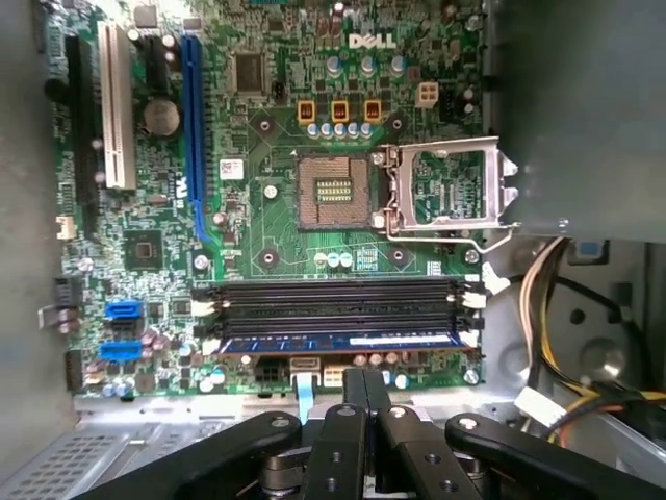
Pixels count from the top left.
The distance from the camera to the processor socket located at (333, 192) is 236 mm.
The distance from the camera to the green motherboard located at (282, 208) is 237 mm.
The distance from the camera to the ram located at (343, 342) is 223 mm.
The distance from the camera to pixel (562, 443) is 227 mm.
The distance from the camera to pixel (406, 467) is 86 mm.
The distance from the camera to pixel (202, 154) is 228 mm.
